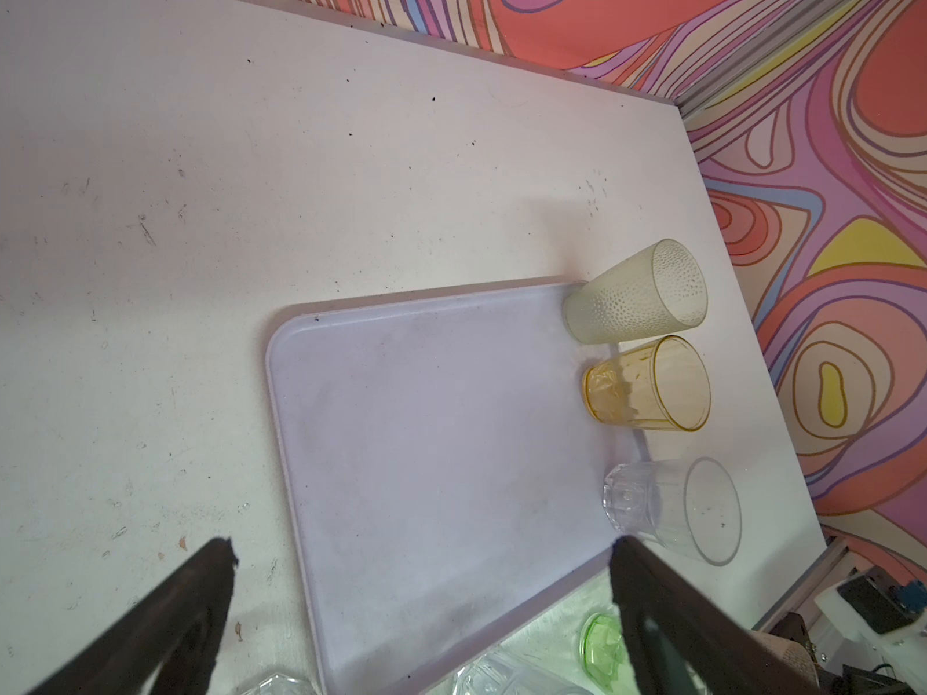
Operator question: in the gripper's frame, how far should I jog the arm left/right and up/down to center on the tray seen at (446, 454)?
1.0 inches to the right, 5.7 inches down.

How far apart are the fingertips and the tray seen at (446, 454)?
9.7 inches.

